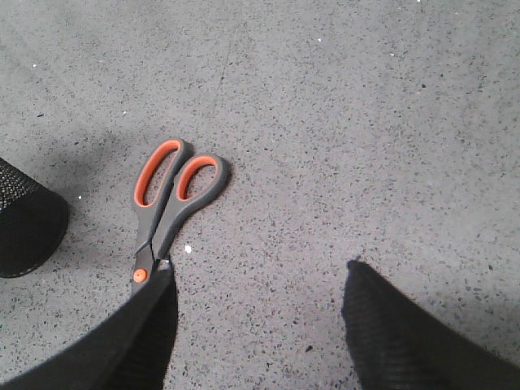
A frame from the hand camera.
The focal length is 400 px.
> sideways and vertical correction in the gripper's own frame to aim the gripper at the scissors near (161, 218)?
The gripper should go 7.8 cm left and 6.3 cm down.
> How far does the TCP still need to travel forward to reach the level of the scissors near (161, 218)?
18.7 cm in the pointing direction.
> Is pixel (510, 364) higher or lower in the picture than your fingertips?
Pixel (510, 364) is lower in the picture.
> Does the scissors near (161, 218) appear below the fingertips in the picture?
No.
